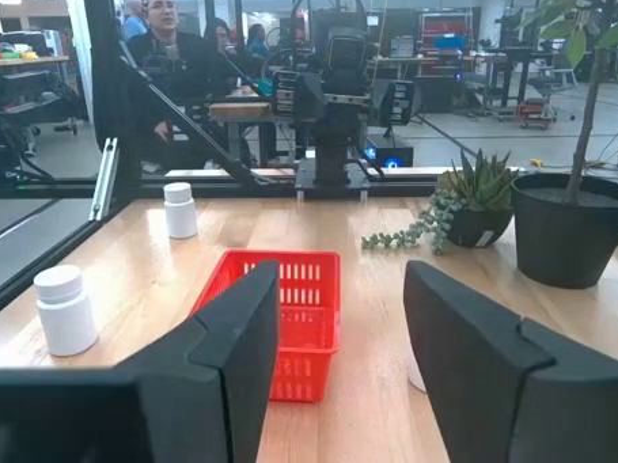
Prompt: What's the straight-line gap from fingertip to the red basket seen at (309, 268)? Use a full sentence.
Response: Distance from the claw tips to the red basket seen at (309, 268) is estimated at 11.4 in.

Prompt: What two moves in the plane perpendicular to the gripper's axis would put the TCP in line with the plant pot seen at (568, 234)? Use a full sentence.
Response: The sideways and vertical offset from the gripper's axis to the plant pot seen at (568, 234) is 10.0 in to the right and 4.3 in down.

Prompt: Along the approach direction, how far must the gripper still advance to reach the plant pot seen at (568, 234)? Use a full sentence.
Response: The forward offset of the plant pot seen at (568, 234) from the gripper's fingertips along the tool axis is 11.9 in.

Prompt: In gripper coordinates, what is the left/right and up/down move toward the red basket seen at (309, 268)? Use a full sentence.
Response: The alignment correction needed for the red basket seen at (309, 268) in gripper coordinates is 0.1 in to the left and 4.9 in down.

